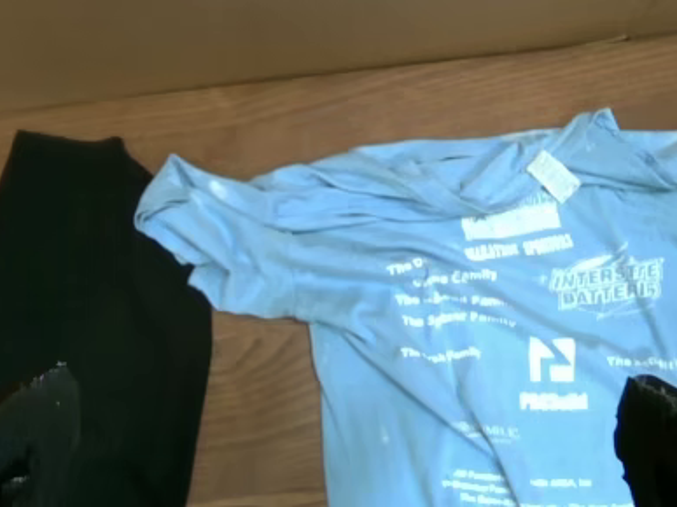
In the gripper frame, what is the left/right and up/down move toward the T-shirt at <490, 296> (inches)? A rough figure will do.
right 5 inches / down 9 inches

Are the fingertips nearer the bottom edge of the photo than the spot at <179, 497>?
no

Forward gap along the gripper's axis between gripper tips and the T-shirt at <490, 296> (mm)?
340 millimeters

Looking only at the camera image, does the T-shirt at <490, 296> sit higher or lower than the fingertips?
higher

